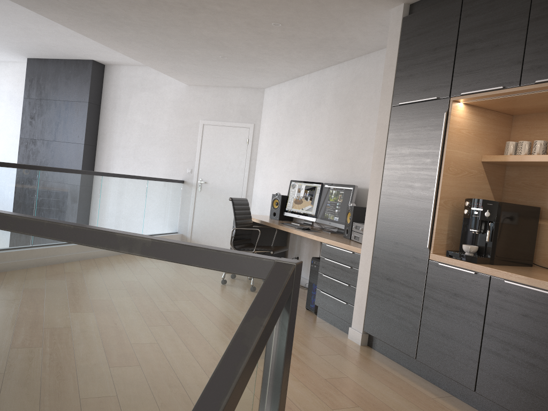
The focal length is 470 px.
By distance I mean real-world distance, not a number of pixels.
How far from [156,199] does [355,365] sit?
15.9ft

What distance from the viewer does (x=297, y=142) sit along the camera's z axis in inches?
251

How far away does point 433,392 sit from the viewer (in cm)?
299

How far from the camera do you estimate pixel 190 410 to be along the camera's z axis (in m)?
1.19

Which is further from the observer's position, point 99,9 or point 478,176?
point 99,9

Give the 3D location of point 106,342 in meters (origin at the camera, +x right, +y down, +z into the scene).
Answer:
(-0.45, 0.37, 1.28)

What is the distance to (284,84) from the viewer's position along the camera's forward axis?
6896mm

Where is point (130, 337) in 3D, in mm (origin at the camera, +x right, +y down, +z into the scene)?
(-378, 350, 1254)

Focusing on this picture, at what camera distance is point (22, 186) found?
4999mm

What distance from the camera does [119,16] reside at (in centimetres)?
482

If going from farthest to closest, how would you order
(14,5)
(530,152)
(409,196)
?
1. (14,5)
2. (409,196)
3. (530,152)

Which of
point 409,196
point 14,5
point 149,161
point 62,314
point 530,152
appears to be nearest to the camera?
point 62,314

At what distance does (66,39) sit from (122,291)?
23.0ft

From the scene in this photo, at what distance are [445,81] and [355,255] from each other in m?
1.54

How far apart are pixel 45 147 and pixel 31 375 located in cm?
818

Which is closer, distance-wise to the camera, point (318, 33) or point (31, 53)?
point (318, 33)

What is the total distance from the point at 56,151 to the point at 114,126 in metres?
1.14

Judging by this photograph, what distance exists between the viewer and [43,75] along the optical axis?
8643mm

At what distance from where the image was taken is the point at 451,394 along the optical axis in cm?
299

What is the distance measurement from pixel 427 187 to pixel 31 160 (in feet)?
25.5

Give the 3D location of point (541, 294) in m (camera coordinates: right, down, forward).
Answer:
(1.39, 0.46, 2.46)

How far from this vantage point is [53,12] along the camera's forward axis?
493 centimetres

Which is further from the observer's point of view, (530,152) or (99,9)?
(99,9)
